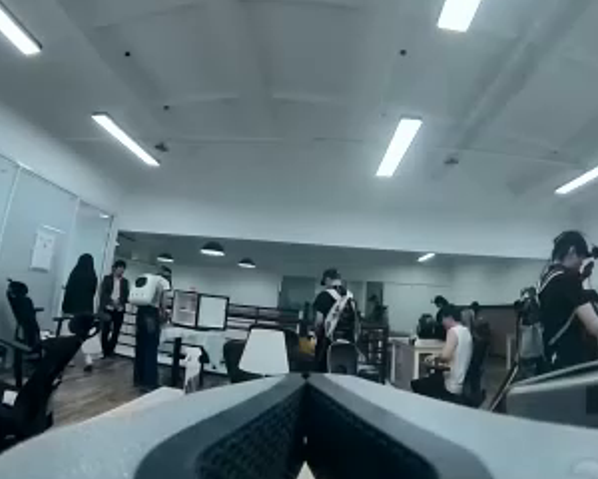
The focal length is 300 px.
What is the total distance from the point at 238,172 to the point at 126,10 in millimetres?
2970

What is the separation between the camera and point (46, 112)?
3.140 metres

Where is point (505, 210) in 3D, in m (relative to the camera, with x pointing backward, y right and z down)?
(-4.628, 3.614, -0.487)

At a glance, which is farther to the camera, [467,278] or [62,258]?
[467,278]

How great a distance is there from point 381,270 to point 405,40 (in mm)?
4124

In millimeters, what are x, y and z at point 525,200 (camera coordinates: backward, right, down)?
(-4637, 4093, -680)

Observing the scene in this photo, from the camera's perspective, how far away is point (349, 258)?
5891mm

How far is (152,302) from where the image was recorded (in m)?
3.404

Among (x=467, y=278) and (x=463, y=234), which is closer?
(x=463, y=234)

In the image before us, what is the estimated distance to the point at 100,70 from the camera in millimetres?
3025

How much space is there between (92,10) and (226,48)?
1532 millimetres

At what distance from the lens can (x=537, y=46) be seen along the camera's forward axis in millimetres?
1972

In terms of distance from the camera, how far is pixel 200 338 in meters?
3.673

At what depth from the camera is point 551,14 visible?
1681mm

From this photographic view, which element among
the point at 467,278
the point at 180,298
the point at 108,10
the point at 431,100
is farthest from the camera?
the point at 467,278

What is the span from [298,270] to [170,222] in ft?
8.554

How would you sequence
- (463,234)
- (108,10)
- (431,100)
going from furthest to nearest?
(463,234) > (431,100) > (108,10)

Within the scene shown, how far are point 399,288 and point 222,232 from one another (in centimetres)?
345.4

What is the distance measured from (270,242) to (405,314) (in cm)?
295.6

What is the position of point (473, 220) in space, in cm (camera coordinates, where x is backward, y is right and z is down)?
(-462.8, 293.8, -30.5)

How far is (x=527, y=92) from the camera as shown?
8.933 ft

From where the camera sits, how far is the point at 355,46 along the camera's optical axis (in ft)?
9.173

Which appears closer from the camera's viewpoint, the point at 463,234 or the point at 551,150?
the point at 551,150
